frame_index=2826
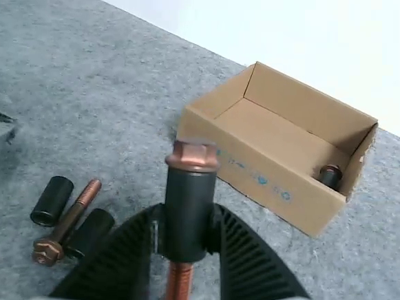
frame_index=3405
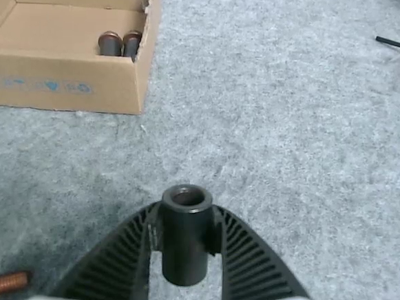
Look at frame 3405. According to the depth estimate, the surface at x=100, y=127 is 23 cm from the camera.
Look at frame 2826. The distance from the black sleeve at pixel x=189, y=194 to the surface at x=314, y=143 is 28 cm.
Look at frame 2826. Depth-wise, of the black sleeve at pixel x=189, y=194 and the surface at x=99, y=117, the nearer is the black sleeve at pixel x=189, y=194.
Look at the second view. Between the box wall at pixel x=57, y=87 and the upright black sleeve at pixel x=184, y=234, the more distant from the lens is the box wall.
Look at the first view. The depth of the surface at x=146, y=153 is 29 cm.
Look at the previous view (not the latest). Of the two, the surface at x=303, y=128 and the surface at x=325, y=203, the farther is the surface at x=303, y=128.
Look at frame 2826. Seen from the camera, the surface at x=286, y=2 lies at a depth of 41 cm.
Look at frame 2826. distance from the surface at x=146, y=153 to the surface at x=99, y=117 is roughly 7 cm
